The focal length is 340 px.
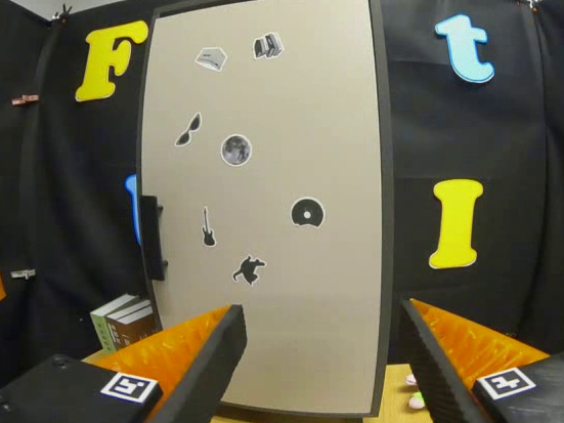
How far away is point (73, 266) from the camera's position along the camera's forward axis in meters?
0.888

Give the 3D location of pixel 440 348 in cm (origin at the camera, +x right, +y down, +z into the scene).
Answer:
(5.5, 5.9, 10.1)

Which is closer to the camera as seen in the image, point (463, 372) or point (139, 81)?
point (463, 372)

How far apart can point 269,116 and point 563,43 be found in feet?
2.991

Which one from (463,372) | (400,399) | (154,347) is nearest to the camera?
(463,372)

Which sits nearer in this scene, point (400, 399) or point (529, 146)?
point (400, 399)

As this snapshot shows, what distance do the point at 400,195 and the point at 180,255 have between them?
2.207ft

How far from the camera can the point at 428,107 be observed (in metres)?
0.839

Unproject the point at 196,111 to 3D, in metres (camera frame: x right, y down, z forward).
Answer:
(-0.114, -0.143, 0.397)

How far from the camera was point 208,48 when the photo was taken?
0.382 m

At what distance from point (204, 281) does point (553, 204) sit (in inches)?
38.36

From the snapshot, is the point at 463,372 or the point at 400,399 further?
the point at 400,399

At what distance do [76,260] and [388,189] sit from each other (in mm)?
953

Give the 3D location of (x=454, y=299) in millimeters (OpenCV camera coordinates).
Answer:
(542, 346, 933)

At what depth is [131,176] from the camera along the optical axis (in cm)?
88.2

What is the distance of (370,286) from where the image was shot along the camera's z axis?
39.7 cm

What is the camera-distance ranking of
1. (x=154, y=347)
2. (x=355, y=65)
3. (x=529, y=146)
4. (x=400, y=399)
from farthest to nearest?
(x=529, y=146) → (x=400, y=399) → (x=355, y=65) → (x=154, y=347)

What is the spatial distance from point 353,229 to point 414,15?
861mm

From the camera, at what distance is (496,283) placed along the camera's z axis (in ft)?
2.987

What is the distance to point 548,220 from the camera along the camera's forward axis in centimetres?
77.9

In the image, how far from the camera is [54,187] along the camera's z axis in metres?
0.855

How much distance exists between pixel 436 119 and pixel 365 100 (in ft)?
1.961

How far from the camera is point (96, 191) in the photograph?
875mm
